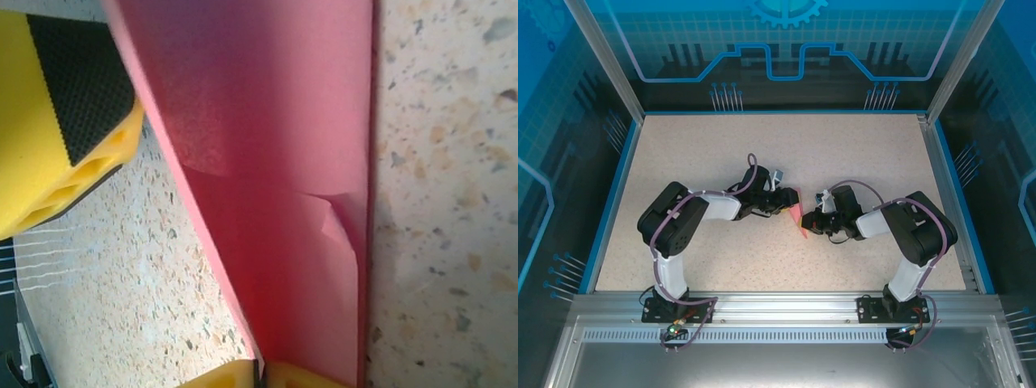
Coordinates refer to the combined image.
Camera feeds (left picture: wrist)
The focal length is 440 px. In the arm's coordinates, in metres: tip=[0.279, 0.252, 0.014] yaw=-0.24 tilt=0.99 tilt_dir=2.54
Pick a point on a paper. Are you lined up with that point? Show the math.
Paper: at (278, 117)
Spot straight below the gripper: (293, 373)
Offset right in the picture ~ 0.006 m (as if seen from straight overhead; perspective puts the point's pixel left of the landing spot)
Offset up in the picture ~ 0.055 m
Picture right, in the arm's axes = (cos(yaw), sin(yaw)) = (cos(-0.24), sin(-0.24)) = (0.971, -0.238)
Picture up, in the arm's axes = (-sin(yaw), cos(yaw)) = (0.238, 0.971)
Move = offset right * picture right + offset up * picture up = 0.006 * (0.971, -0.238) + 0.055 * (0.238, 0.971) = (0.019, 0.052) m
Goal = tip + move = (0.279, 0.252) + (0.019, 0.052) = (0.298, 0.304) m
Distance to move = sqrt(0.019**2 + 0.052**2) = 0.055 m
Lined up (within 0.02 m)? 0.055 >= 0.02, so no
